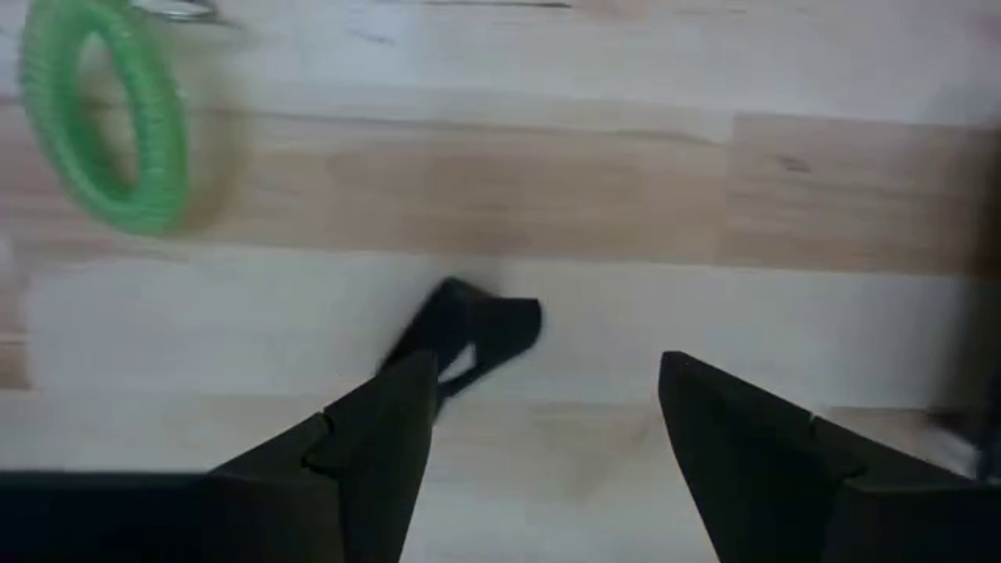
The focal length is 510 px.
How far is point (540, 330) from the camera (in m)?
0.146
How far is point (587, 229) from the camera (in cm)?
14.0
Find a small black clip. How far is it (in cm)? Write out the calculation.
Pixel: (471, 335)
Edge pixels: (420, 308), (501, 365)
Size in pixels = √((501 - 420)² + (365 - 308)²) = 99 px
True size ≈ 2.8 cm
Distance from the camera = focal length · true size / size in pixels = 510 · 2.8 / 99 = 14.4 cm
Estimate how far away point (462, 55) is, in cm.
12.8
